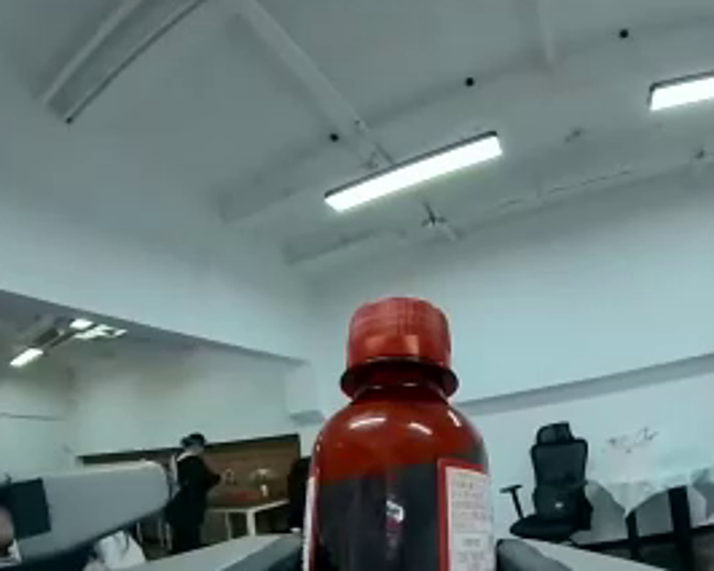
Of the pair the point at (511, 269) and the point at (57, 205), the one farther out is the point at (511, 269).
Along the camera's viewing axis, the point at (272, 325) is 4.0 metres out.
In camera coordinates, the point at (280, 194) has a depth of 3.7 metres.
